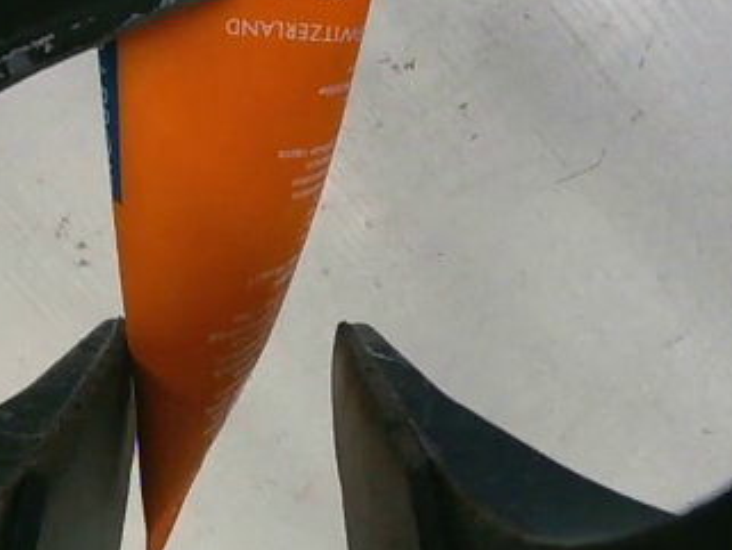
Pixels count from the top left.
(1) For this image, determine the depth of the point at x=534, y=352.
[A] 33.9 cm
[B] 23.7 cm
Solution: [A] 33.9 cm
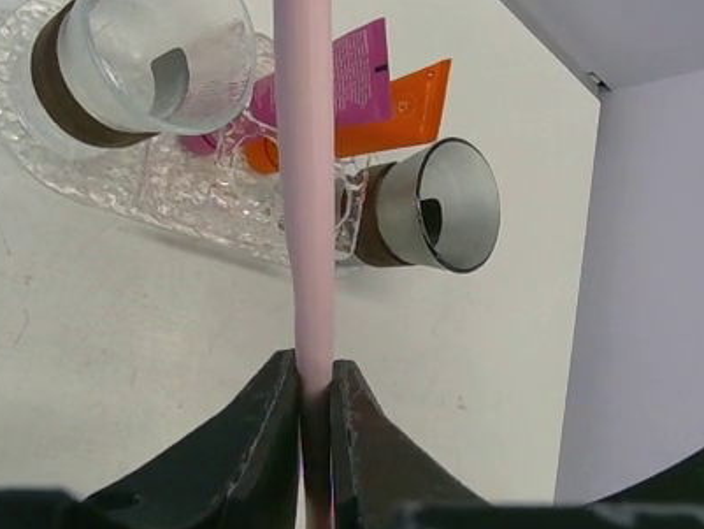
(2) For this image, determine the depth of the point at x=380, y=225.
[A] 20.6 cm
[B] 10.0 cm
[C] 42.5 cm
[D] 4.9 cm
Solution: [C] 42.5 cm
